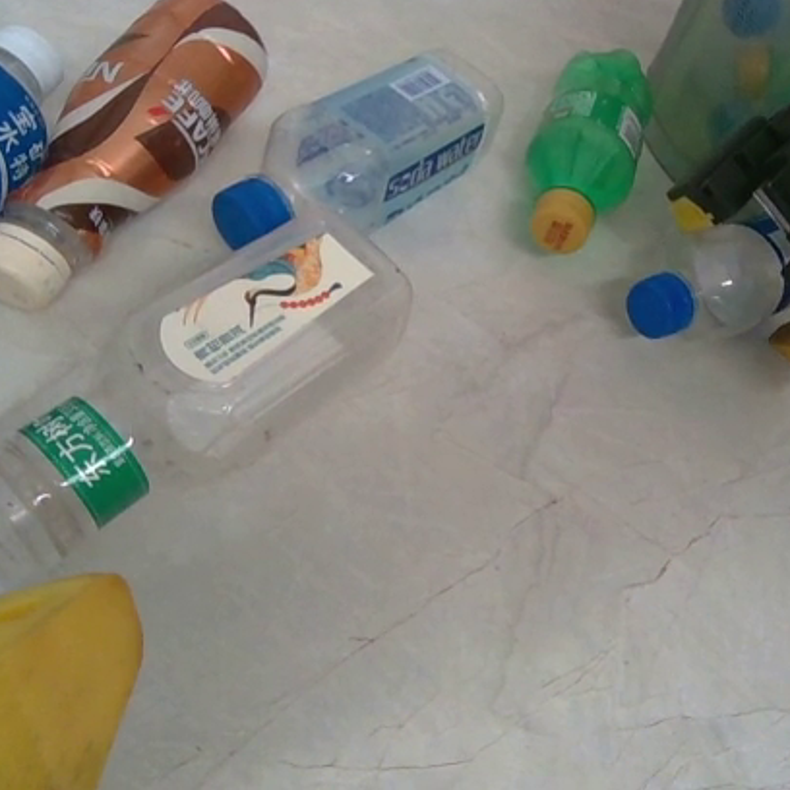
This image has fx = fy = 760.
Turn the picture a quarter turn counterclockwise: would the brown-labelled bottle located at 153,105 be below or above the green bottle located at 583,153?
Below.

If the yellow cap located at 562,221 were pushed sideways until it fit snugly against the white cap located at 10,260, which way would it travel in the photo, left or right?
Left.

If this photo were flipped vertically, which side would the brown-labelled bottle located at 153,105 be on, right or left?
Left.

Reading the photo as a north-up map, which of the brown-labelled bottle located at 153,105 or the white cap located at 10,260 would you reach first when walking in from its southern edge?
The white cap.

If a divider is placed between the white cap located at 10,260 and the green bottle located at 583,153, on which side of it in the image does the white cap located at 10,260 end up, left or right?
Left.

